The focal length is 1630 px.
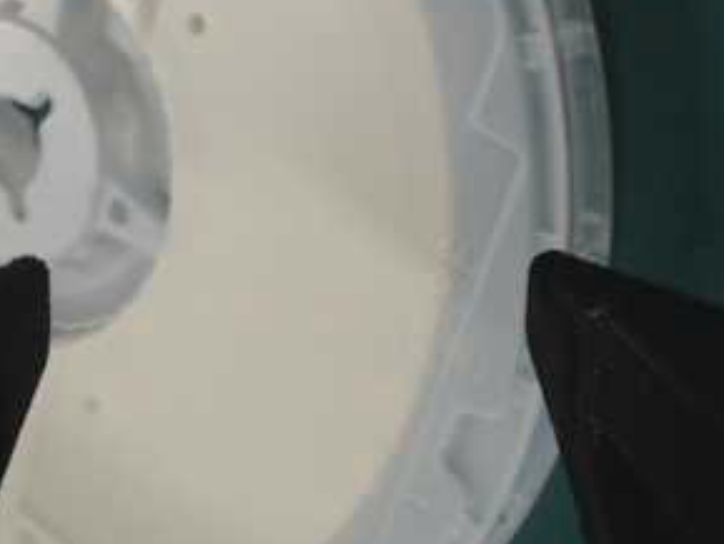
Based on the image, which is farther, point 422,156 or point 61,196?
point 61,196

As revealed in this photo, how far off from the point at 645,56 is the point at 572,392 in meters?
0.063

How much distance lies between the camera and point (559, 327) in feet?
0.433

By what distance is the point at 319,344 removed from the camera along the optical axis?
0.210m

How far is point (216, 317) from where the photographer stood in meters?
0.220

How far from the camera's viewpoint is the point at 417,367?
0.202 metres

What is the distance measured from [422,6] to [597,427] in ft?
0.265

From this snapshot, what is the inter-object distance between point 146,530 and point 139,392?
0.068 ft

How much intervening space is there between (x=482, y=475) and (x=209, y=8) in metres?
0.068

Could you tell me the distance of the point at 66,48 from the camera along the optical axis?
226 millimetres

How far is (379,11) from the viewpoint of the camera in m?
0.194

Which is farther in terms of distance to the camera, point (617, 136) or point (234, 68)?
point (234, 68)

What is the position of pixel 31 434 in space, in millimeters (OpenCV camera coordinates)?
(-50, 25, 246)

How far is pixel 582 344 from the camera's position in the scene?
0.124m

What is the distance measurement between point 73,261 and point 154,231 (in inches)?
0.67

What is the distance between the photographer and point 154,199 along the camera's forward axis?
22.2 cm

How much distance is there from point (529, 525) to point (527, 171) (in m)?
0.047

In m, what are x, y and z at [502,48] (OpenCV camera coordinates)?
(0.016, -0.025, 0.185)

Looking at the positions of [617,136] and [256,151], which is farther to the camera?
[256,151]

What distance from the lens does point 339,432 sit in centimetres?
21.1

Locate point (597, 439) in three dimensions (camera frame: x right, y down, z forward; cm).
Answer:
(1.8, 1.3, 12.5)
